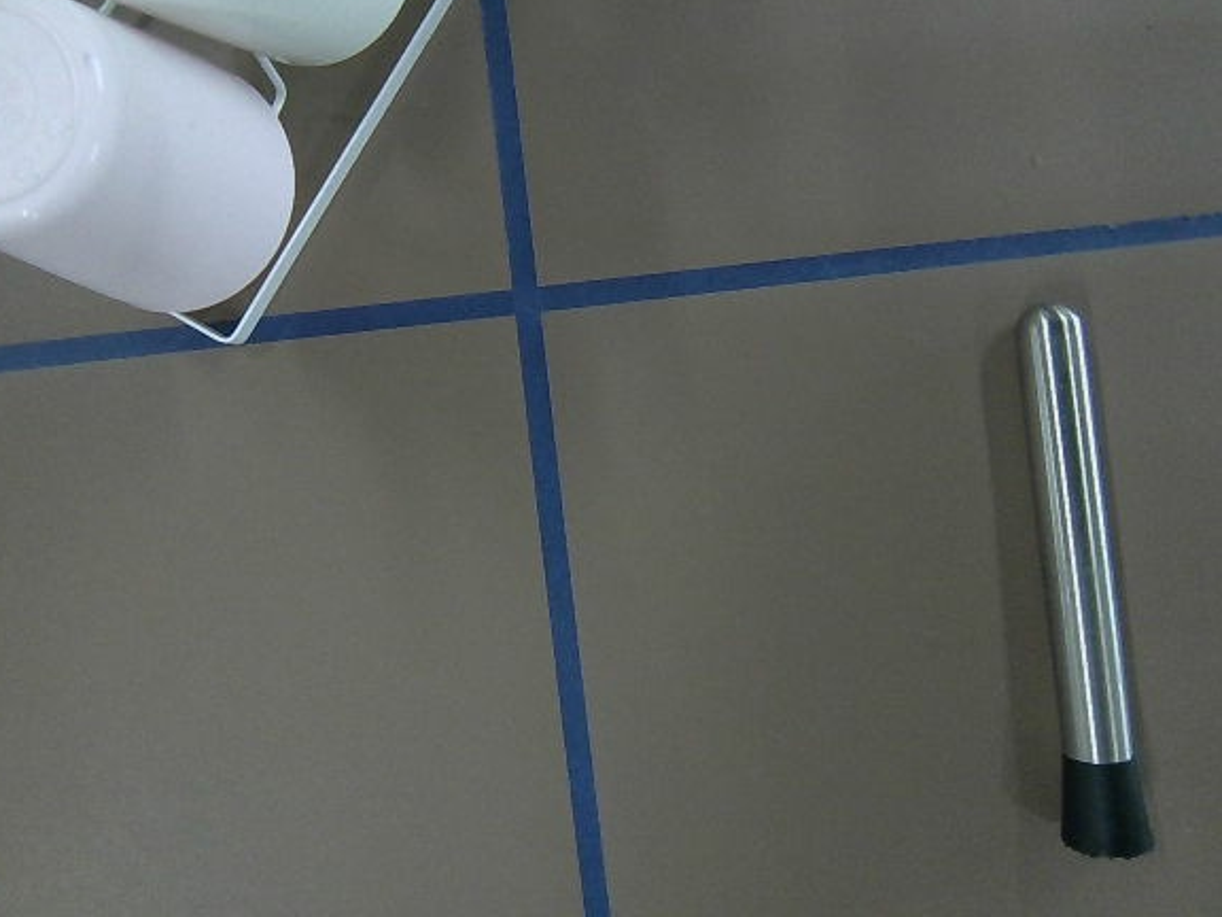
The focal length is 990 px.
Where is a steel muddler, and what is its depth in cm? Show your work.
Position in the image: (1083, 578)
Opposite edges: (1061, 307), (1109, 857)
Size in the image = √((1109 - 1061)² + (857 - 307)²) = 552 px
Actual size ≈ 21.5 cm
Depth = focal length × actual size / size in the image = 990 × 21.5 / 552 = 38.6 cm
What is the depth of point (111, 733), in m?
0.379
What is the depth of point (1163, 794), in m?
0.397
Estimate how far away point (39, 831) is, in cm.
37.8
